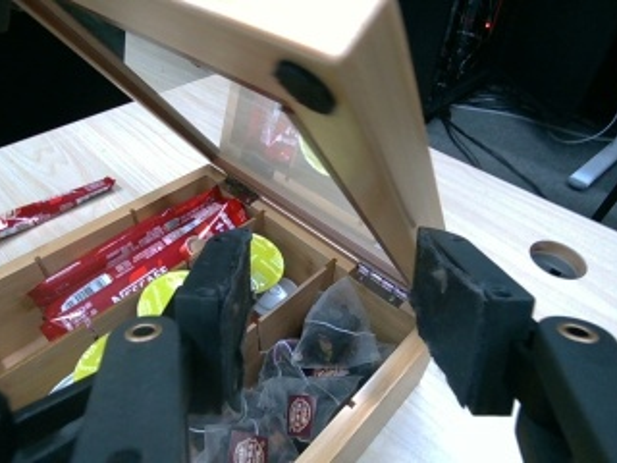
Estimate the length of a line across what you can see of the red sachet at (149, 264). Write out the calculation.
Actual span ≈ 15.0 cm
Edge pixels: (43, 329), (243, 208)
Apparent span = √((243 - 43)² + (329 - 208)²) = 234 px
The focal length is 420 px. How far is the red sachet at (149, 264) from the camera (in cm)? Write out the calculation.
Distance = focal length × actual span / apparent span = 420 × 15.0 / 234 = 26.9 cm
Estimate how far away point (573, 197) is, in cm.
151.7
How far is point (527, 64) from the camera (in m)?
1.80
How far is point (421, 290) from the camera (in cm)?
9.3
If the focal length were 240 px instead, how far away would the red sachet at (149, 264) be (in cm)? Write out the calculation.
Distance = focal length × actual span / apparent span = 240 × 15.0 / 234 = 15.4 cm
